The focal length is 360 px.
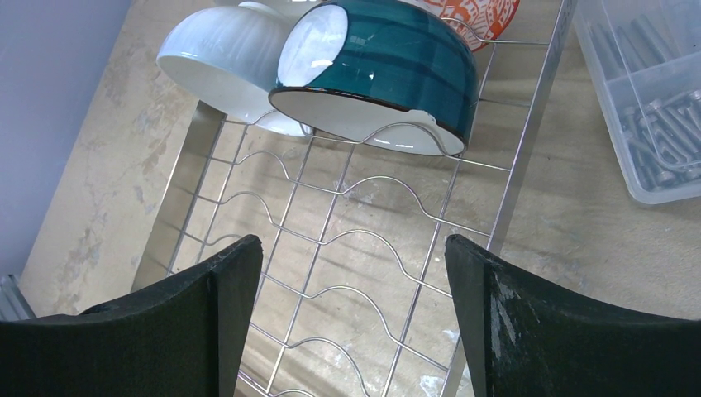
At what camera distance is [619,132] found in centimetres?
18.3

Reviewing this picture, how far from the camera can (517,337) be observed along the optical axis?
8.5 centimetres

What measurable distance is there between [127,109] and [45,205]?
29.7 cm

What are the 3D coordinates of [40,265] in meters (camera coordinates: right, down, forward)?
(-0.551, 0.105, 0.616)

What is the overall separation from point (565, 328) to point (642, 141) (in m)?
0.16

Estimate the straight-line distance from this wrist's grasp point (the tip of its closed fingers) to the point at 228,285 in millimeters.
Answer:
55

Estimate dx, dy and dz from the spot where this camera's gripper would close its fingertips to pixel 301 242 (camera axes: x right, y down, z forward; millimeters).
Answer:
(-49, 19, 178)

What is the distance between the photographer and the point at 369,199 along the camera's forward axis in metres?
0.30

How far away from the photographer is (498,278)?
0.316 feet

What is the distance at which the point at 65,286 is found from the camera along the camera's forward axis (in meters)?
0.55

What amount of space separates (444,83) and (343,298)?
0.19 metres

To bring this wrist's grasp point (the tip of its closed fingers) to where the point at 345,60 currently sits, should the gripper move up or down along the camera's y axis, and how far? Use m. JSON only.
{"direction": "up", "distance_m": 0.077}

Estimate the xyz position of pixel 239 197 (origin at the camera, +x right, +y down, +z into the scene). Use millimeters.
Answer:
(-126, -8, 384)

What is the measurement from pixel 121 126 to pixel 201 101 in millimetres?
329

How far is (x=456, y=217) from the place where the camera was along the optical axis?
0.849 feet

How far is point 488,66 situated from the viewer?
10.52 inches

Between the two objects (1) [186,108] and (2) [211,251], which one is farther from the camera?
(1) [186,108]

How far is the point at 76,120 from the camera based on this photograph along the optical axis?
67.5 cm

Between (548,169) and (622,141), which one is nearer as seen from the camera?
(622,141)

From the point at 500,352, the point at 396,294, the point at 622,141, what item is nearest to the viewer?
the point at 500,352

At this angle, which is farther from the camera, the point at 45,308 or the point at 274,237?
the point at 45,308

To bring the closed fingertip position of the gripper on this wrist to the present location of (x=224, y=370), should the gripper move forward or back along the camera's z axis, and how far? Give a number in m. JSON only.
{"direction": "back", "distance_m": 0.041}

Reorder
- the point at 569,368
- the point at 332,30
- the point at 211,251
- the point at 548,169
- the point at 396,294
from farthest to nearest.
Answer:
the point at 211,251, the point at 396,294, the point at 548,169, the point at 332,30, the point at 569,368

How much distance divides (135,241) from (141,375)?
1.571 ft

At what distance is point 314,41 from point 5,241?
31.69 inches

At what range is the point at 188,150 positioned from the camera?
344 millimetres

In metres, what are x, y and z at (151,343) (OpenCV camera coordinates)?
(-0.041, 0.027, 0.070)
